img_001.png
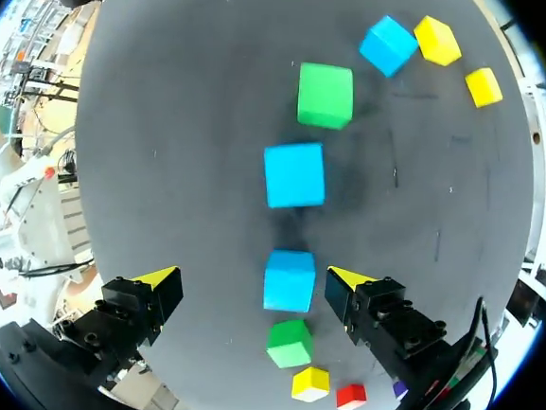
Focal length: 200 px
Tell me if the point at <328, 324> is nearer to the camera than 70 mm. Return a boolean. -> False
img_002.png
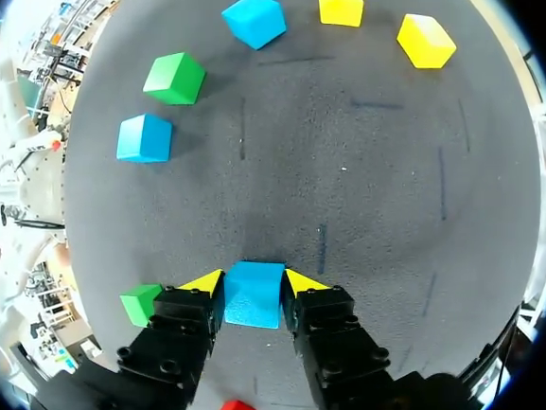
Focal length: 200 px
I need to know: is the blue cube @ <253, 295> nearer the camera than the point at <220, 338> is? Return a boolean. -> True
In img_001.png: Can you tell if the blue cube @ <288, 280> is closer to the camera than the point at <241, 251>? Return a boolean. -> True
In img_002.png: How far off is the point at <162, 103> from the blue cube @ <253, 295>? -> Approx. 158 mm.
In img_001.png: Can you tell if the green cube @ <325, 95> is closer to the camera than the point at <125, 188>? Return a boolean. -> True
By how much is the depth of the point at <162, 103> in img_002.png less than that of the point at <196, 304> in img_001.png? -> 29 mm.
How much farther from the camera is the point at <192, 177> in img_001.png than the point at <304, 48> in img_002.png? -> 35 mm.
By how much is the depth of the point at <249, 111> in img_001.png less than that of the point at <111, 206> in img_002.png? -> 29 mm.
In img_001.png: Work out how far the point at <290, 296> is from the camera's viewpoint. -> Approx. 114 mm.
